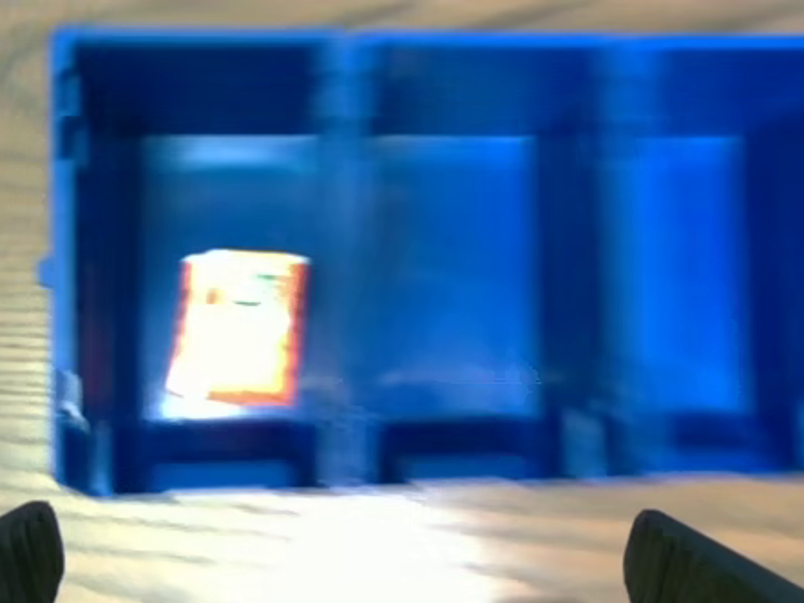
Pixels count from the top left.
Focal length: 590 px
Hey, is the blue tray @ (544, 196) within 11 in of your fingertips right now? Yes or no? yes
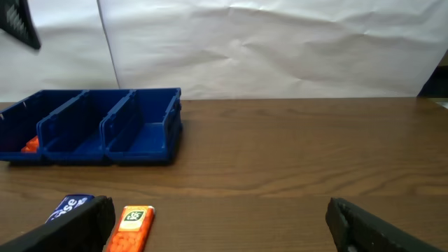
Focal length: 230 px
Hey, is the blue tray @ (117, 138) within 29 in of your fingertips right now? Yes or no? yes
